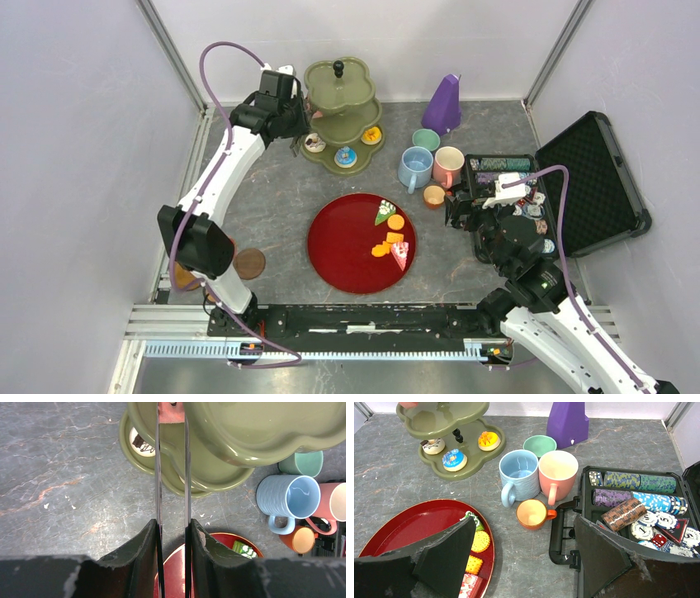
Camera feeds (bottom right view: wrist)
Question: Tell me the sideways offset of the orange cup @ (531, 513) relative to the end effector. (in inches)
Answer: right by 0.5in

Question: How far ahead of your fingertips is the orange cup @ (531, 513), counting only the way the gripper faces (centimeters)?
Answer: 13.1cm

